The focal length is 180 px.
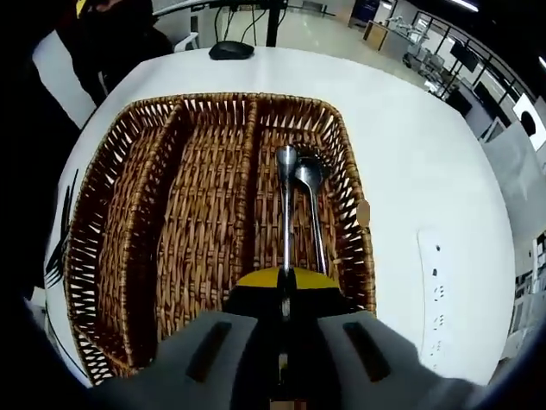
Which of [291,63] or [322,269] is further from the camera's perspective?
[291,63]

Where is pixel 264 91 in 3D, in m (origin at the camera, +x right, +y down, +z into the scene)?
(-0.015, -0.169, 0.236)

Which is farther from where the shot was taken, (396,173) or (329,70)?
(329,70)

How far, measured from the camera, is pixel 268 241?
0.484 ft

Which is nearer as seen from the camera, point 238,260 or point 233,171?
point 238,260

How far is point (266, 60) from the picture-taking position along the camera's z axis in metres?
0.283

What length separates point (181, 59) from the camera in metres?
0.285

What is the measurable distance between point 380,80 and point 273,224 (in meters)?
0.434

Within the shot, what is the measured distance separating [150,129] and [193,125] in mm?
67

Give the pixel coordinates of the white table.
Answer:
[412,154]

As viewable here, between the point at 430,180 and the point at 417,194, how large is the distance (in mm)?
54

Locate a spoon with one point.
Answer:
(284, 184)

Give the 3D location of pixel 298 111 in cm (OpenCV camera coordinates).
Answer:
(2.5, -9.7, 17.1)

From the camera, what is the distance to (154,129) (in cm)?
18.4

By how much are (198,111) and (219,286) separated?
0.174 meters

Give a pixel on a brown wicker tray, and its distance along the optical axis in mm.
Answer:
(205, 129), 189 mm

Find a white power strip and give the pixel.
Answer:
[437, 274]

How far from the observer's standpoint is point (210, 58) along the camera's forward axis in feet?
0.928

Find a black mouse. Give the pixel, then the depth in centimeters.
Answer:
(230,51), 26.6 centimeters

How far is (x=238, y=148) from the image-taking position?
0.598 ft

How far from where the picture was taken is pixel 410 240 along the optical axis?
0.164 meters

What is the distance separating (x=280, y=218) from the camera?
0.157m
